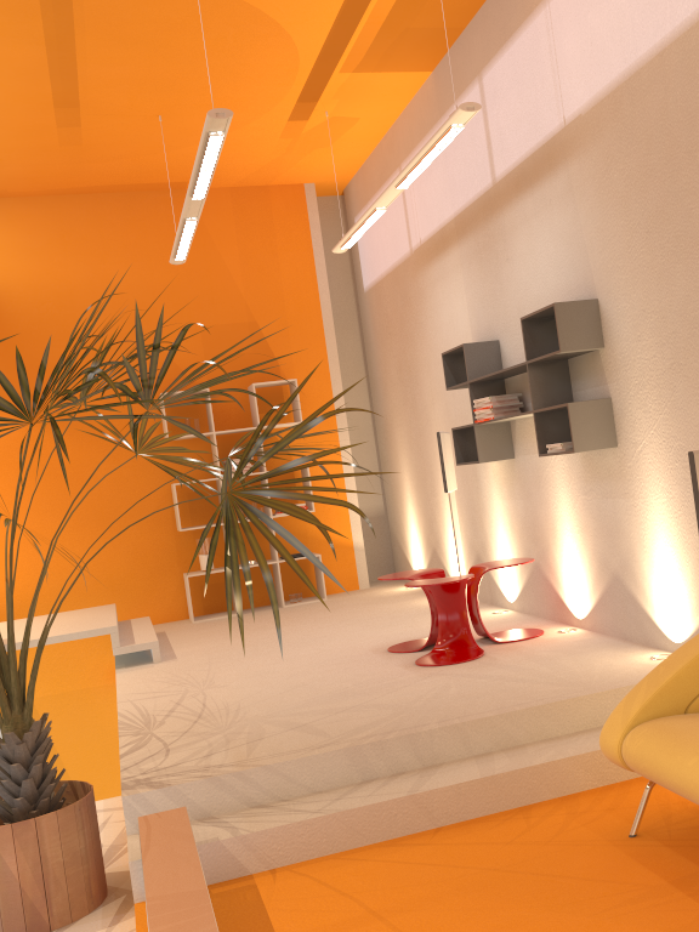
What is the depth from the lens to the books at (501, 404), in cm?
684.5
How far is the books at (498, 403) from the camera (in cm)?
685.3
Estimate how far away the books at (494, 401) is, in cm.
684.5
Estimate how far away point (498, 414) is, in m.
6.85
